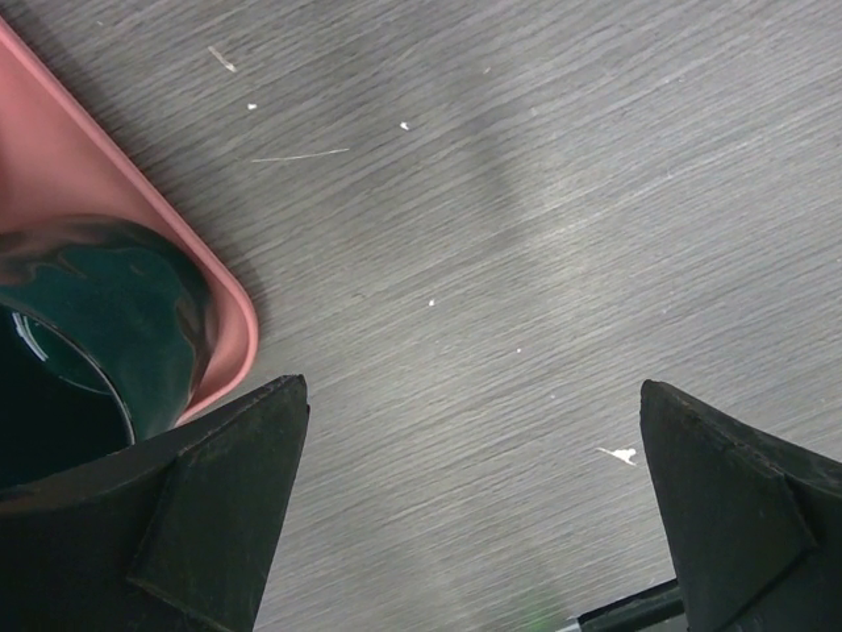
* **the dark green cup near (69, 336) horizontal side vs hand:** left
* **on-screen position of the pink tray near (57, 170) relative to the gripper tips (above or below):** above
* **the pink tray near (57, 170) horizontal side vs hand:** left
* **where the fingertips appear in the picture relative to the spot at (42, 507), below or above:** above
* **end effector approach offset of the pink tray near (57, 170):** 9.5 cm
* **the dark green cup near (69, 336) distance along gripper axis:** 0.9 cm
